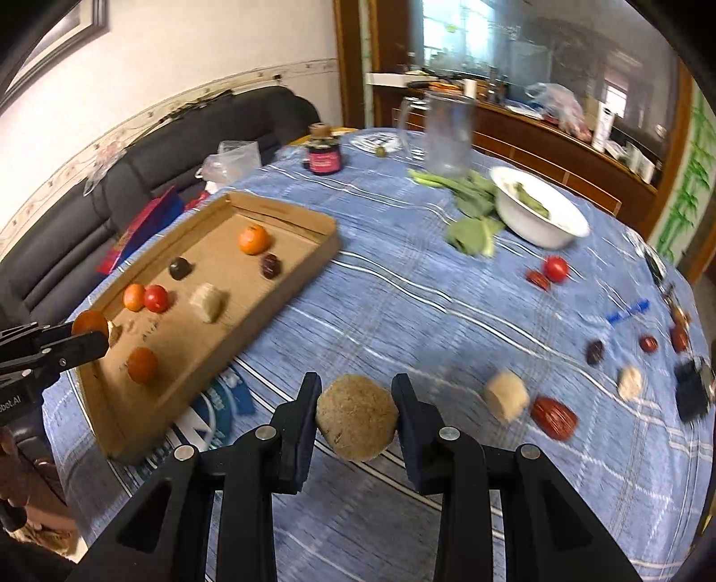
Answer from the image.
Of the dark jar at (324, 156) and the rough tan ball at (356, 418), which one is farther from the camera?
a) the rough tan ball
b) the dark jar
b) the dark jar
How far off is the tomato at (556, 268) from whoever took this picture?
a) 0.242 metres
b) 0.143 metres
a) 0.242 metres
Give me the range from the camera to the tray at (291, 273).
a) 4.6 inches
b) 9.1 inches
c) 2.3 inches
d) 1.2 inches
b) 9.1 inches
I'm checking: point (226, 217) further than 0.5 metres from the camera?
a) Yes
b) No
b) No
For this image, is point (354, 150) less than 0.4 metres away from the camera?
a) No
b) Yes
a) No
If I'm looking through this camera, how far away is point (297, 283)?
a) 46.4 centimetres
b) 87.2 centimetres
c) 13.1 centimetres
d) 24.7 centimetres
d) 24.7 centimetres
